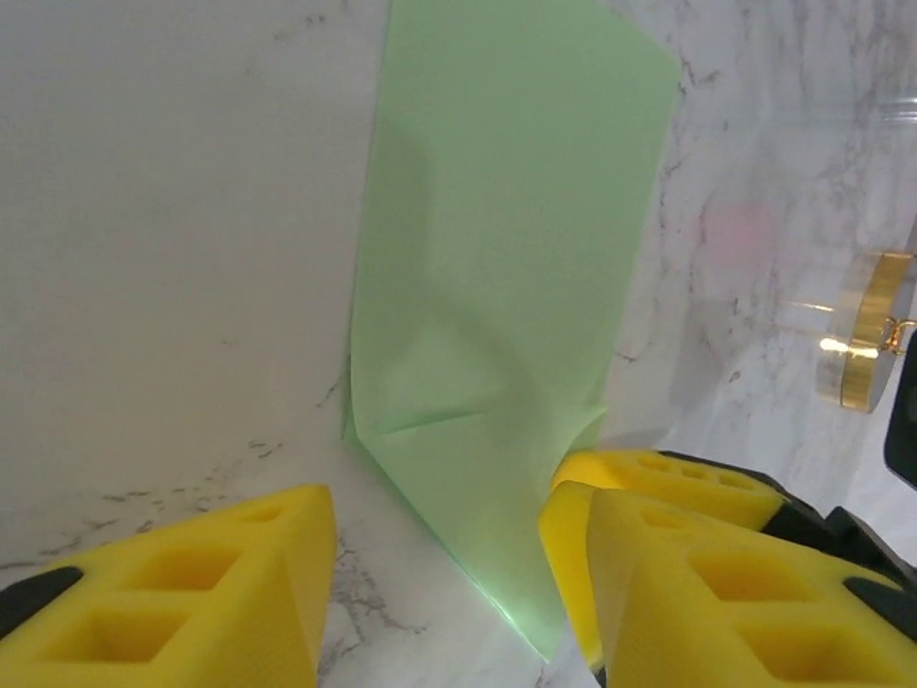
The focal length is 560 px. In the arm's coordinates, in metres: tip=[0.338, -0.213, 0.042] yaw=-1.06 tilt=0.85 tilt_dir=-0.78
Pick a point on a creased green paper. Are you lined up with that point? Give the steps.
Creased green paper: at (503, 288)
Where the gripper would land if lowered vertically: (357, 456)
Gap right in the picture ~ 0.045 m
Gap up in the picture ~ 0.029 m
Picture right, in the arm's axes = (cos(yaw), sin(yaw)) = (cos(-1.06), sin(-1.06)) = (0.489, -0.872)
Picture up, in the arm's axes = (-sin(yaw), cos(yaw)) = (0.872, 0.489)
Move = gap right * picture right + gap up * picture up = 0.045 * (0.489, -0.872) + 0.029 * (0.872, 0.489) = (0.047, -0.025) m
New position = tip + move = (0.338, -0.213) + (0.047, -0.025) = (0.385, -0.238) m
Distance to move = sqrt(0.047**2 + (-0.025)**2) = 0.053 m
Lined up (within 0.02 m)? 0.053 >= 0.02, so no
